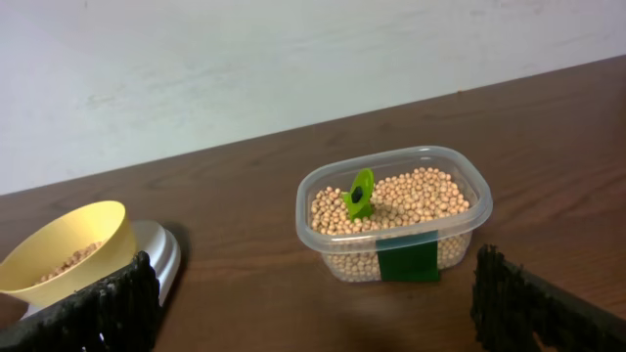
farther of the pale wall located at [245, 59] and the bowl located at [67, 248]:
The pale wall.
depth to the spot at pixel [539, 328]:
6.3 centimeters.
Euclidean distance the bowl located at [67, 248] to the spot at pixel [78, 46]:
37.1 centimeters.
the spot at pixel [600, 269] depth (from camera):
23.9 centimeters.
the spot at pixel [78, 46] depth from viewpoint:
53.2 centimeters.
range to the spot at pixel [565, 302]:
6.2 centimeters.
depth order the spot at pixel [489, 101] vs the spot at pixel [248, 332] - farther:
The spot at pixel [489, 101].
